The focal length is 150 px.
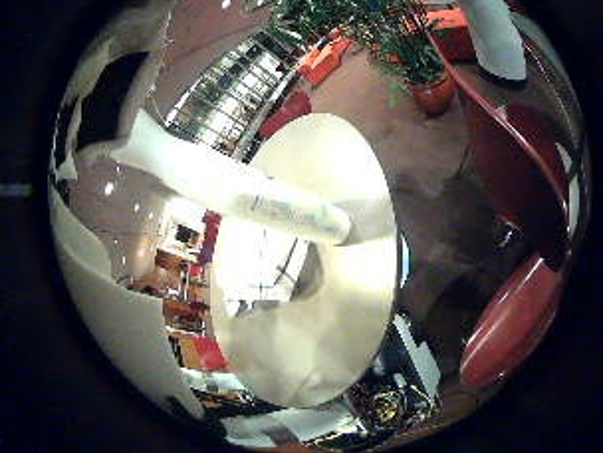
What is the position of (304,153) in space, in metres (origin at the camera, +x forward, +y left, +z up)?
(0.313, -0.004, 0.162)

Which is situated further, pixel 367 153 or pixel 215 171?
pixel 367 153

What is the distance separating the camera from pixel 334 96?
5.563 feet

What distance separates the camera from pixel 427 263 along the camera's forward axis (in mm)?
638

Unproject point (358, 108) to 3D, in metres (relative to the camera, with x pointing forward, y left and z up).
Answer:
(1.248, -0.617, 1.293)

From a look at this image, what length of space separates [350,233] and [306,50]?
548.6cm

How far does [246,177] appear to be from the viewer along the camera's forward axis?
11.9 centimetres

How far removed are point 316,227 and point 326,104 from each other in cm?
252.6

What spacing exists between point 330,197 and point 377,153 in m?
1.075

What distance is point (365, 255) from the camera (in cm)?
15.7

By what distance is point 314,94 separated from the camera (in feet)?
7.489

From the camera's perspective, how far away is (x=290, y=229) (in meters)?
0.145

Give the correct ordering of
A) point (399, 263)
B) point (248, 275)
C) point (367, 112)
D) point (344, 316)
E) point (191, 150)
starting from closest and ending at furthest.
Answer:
1. point (191, 150)
2. point (399, 263)
3. point (344, 316)
4. point (248, 275)
5. point (367, 112)

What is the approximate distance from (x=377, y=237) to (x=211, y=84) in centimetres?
571.8

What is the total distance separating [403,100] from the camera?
2.667 ft

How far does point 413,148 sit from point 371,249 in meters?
1.066

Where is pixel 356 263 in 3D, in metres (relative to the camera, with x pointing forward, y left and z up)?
(0.165, -0.060, -0.043)

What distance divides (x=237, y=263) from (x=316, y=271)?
0.248 m

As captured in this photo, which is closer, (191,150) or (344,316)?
(191,150)

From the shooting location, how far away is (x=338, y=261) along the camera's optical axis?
0.185 m

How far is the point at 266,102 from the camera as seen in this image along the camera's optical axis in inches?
131.80

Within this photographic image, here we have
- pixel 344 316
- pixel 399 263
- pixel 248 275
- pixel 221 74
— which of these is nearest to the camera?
pixel 399 263

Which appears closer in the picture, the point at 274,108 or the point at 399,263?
the point at 399,263
